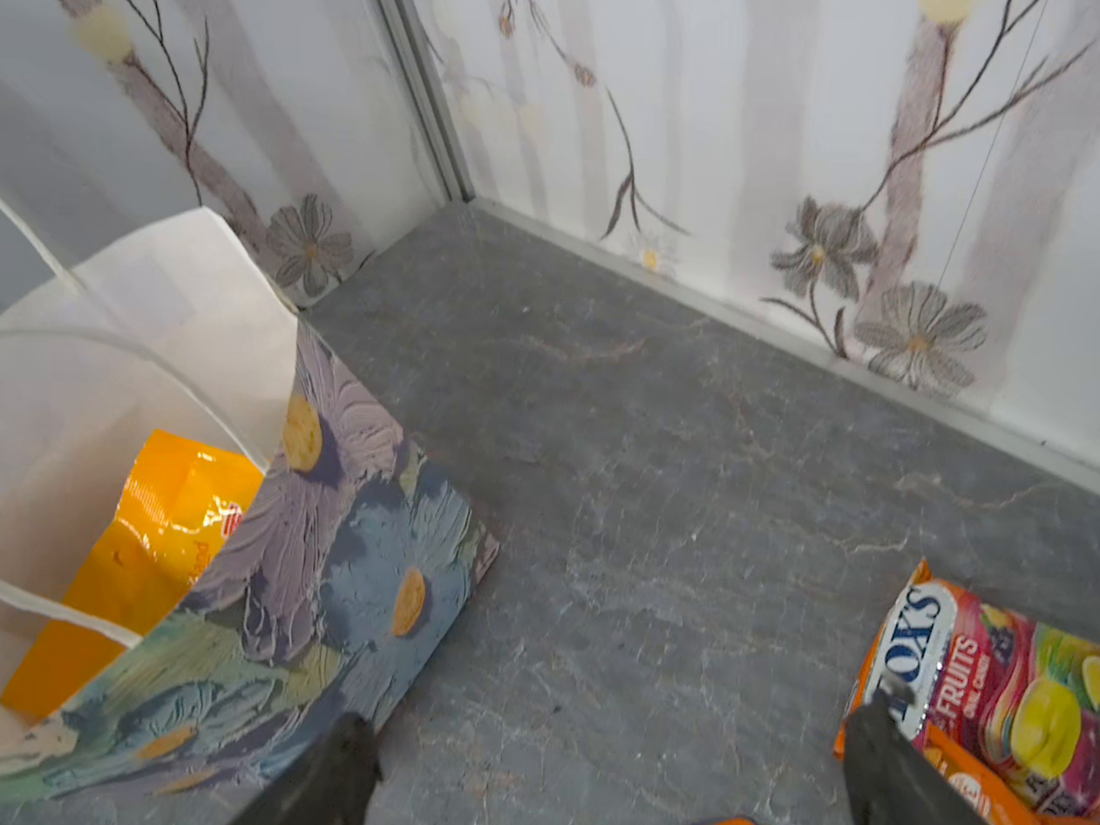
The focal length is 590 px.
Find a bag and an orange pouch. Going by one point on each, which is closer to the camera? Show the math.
Bag: at (310, 621), depth ≈ 25.6 cm
Orange pouch: at (1030, 694), depth ≈ 33.4 cm
Comparison: 25.6 < 33.4
Closer: bag
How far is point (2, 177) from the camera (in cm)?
48.5
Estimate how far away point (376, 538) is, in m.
0.297
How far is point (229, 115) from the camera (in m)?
0.588
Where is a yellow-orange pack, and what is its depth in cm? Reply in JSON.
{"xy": [188, 490], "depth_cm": 30.3}
